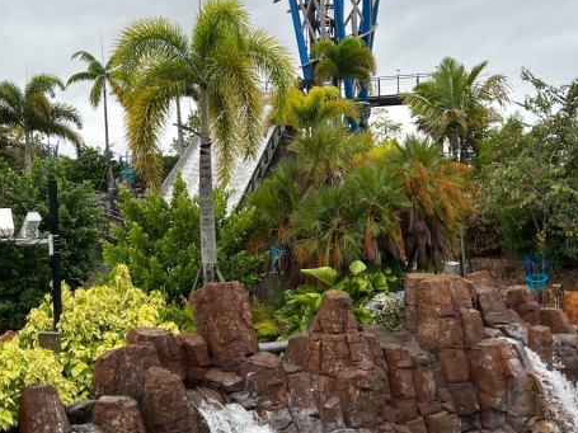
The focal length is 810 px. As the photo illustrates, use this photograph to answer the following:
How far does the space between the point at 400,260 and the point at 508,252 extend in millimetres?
17637

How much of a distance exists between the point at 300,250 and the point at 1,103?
16695 millimetres

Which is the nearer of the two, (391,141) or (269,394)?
(269,394)

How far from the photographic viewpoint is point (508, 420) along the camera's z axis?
15.2 metres

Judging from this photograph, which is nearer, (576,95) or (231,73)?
(231,73)

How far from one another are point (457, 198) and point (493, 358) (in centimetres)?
657

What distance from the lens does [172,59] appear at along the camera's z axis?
16.7 meters

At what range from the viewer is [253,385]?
517 inches

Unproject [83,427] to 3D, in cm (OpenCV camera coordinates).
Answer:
(-268, 275, 1037)

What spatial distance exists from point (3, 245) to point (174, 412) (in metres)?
11.3

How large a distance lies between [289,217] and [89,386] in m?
9.67

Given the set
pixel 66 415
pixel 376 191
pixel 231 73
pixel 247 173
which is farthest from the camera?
pixel 247 173

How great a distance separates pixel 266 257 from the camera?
2148 cm

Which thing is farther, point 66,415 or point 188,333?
point 188,333

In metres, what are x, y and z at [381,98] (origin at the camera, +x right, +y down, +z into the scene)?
(4.91, -6.25, 44.13)

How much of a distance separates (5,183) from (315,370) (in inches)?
500

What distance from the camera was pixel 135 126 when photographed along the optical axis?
16.8 meters

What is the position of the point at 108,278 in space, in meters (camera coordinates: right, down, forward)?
(-3.99, 1.38, 17.82)

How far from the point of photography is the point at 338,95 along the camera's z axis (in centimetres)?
2637

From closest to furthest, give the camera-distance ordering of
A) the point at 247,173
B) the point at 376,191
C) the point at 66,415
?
the point at 66,415 → the point at 376,191 → the point at 247,173

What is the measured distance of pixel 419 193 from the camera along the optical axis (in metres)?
20.1

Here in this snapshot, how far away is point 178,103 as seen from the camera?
1856 centimetres

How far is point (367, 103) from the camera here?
39.2 metres
